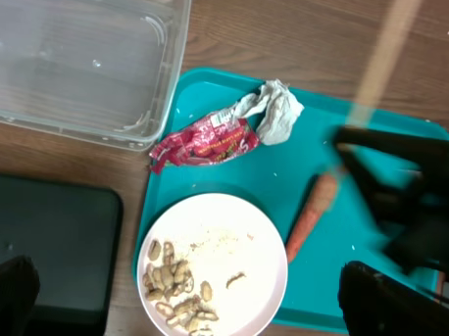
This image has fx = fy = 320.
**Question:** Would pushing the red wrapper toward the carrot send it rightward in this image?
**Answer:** yes

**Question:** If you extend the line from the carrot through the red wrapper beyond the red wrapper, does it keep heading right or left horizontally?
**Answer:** left

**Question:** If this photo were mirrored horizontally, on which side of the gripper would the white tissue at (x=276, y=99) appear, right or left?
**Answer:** left

